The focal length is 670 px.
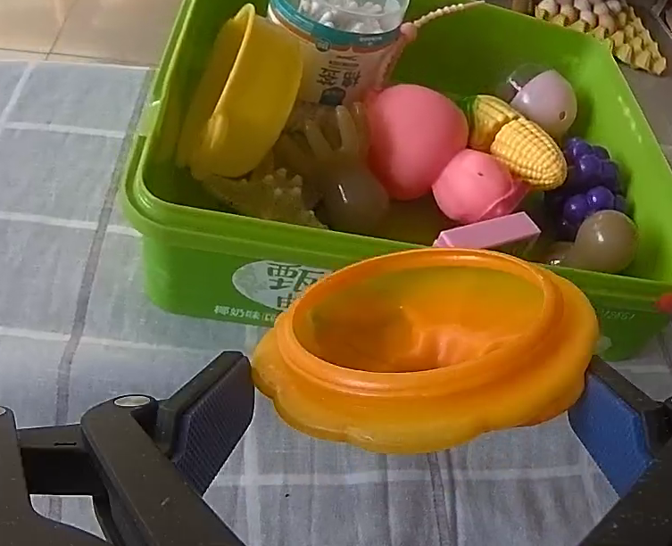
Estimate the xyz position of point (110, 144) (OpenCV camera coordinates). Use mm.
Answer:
(-113, -61, 315)

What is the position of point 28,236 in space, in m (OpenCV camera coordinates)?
(-0.137, -0.013, 0.274)

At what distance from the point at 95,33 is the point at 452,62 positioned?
69.9 cm

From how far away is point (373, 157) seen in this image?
0.312 m

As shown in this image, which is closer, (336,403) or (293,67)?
(336,403)

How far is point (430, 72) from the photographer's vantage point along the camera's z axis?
398 mm

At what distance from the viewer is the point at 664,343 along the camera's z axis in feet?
1.069

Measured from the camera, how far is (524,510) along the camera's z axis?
251 millimetres

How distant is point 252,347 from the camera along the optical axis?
269mm

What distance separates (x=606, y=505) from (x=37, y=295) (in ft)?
0.839

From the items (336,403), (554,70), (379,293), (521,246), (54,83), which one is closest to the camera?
(336,403)

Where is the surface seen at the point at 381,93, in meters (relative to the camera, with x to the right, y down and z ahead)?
(0.021, -0.087, 0.316)

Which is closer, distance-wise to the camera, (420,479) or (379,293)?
(379,293)

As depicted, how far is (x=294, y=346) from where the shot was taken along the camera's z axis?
5.19 inches

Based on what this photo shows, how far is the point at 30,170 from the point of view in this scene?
0.295 metres

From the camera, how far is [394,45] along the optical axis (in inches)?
12.55

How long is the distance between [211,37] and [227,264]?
159 mm

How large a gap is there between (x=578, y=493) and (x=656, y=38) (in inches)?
54.03

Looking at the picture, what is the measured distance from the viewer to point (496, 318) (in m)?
0.140

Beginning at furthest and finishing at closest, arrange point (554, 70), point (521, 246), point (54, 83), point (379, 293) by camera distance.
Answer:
1. point (554, 70)
2. point (54, 83)
3. point (521, 246)
4. point (379, 293)

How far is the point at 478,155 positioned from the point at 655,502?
0.827ft

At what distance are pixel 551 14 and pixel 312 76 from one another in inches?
40.32

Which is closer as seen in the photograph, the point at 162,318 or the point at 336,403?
the point at 336,403
